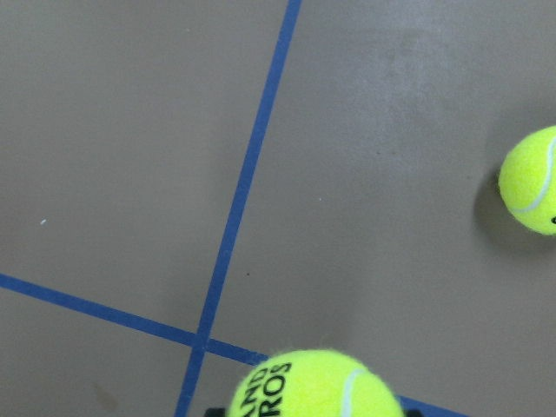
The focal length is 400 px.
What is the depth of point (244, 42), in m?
0.311
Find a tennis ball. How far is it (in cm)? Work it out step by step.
Pixel: (300, 382)
Opposite edges: (241, 383), (384, 383)
Span in the image = 384 - 241 = 143 px
True span: about 5.3 cm
Distance from the camera = focal length * true span / span in the image = 400 * 5.3 / 143 = 14.8 cm
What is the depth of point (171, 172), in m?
0.309
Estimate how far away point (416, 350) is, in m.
0.281
